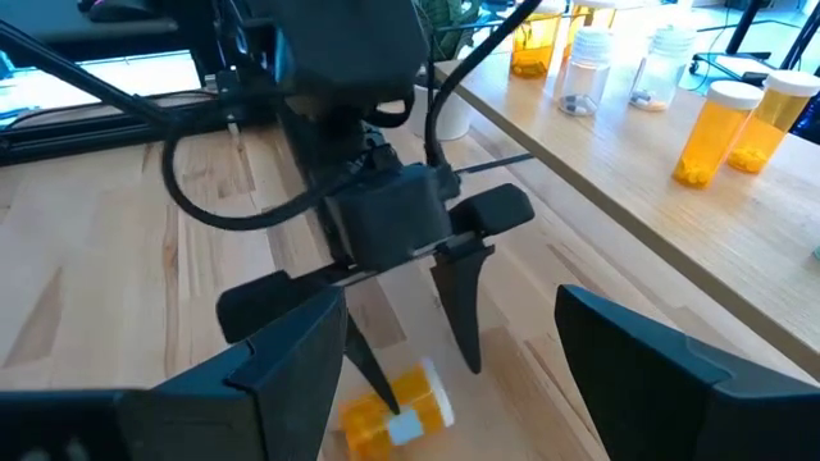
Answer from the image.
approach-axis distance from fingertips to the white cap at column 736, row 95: 0.144 m
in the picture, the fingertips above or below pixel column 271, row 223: below
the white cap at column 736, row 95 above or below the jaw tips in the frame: above
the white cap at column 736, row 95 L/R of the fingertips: right
